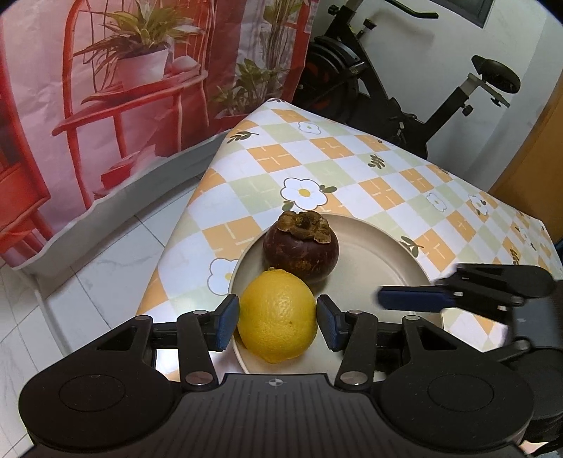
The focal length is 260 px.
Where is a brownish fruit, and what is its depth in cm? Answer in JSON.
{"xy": [302, 245], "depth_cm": 18.5}
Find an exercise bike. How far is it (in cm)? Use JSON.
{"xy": [337, 61], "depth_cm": 89.9}
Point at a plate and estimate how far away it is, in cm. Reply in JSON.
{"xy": [372, 260], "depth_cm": 24.8}
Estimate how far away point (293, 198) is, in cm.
29.3
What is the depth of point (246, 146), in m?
0.340
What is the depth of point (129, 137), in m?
0.552
